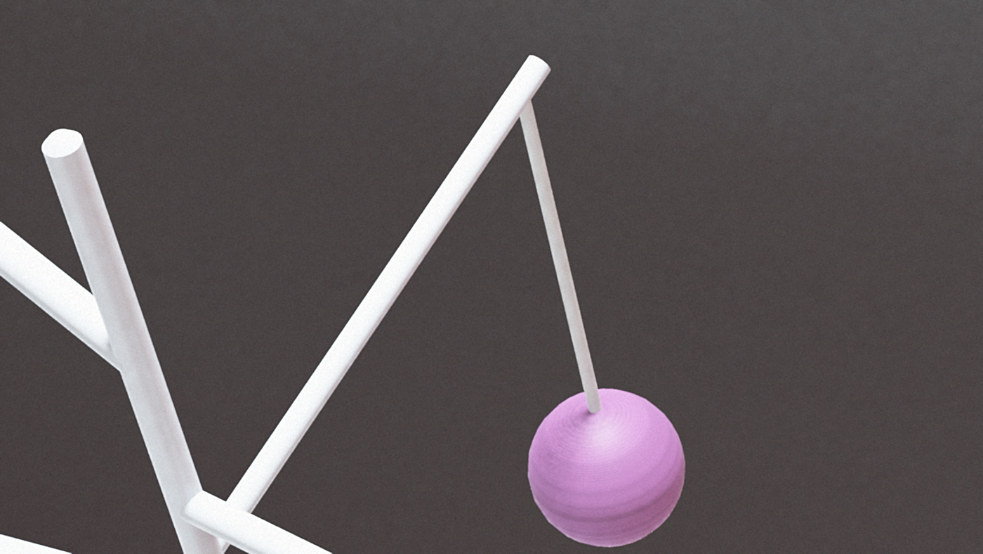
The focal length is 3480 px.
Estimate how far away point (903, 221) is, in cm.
133.6
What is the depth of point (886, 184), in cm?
132.7
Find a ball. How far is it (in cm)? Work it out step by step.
Pixel: (607, 468)
Edge pixels: (528, 467), (684, 467)
Size in pixels = 684 - 528 = 156 px
True size ≈ 4.2 cm
Depth = focal length * true size / size in pixels = 3480 * 4.2 / 156 = 93.7 cm
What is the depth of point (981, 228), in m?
1.318
